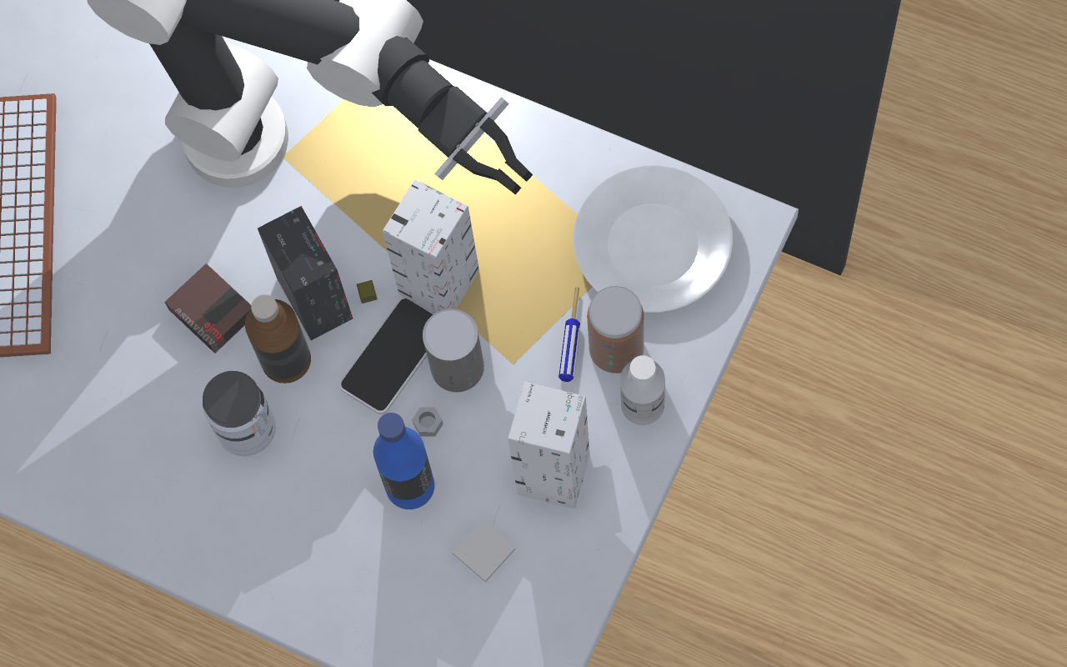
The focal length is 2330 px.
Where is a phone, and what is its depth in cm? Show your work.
Pixel: (388, 358)
Endpoints: (359, 401), (426, 308)
Apparent size = √((426 - 359)² + (401 - 308)²) = 115 px
Physical size ≈ 14.4 cm
Distance = focal length · physical size / apparent size = 2330 · 14.4 / 115 = 291.8 cm
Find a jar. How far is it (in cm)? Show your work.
Pixel: (238, 413)
Endpoints: (210, 427), (265, 400)
Apparent size = √((265 - 210)² + (427 - 400)²) = 61 px
Physical size ≈ 7.2 cm
Distance = focal length · physical size / apparent size = 2330 · 7.2 / 61 = 275.0 cm
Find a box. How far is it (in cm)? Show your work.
Pixel: (209, 308)
Endpoints: (184, 283), (236, 332)
Apparent size = √((236 - 184)² + (332 - 283)²) = 71 px
Physical size ≈ 9.2 cm
Distance = focal length · physical size / apparent size = 2330 · 9.2 / 71 = 301.9 cm
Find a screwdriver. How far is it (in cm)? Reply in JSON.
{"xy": [570, 344], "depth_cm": 286.5}
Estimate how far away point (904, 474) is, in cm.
369.0
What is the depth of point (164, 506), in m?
2.834
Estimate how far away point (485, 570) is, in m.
2.782
